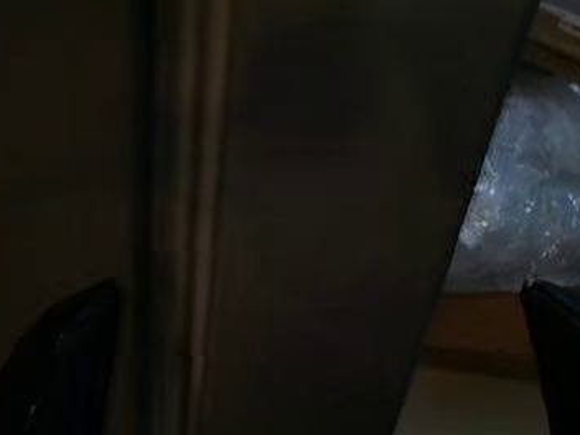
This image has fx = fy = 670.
(1) Depth check: which is nearer the camera, the spot at (559, 233) or the spot at (145, 224)?
Solution: the spot at (145, 224)
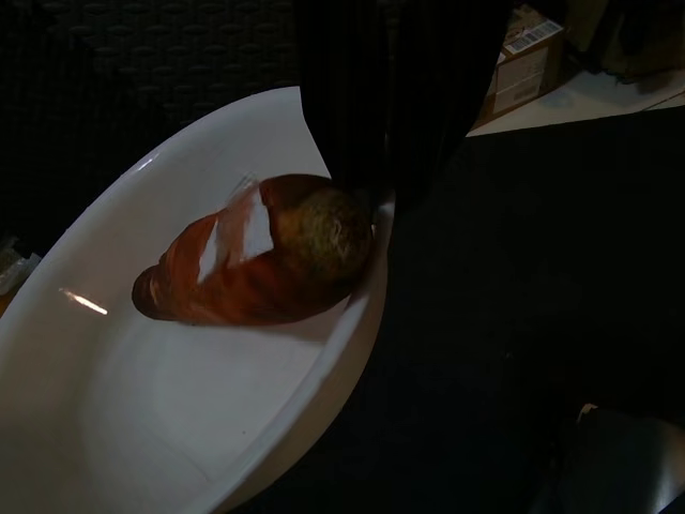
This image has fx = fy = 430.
(2) Depth check: which is nearer the camera, the spot at (47, 115) or the spot at (59, 282)?
Solution: the spot at (59, 282)
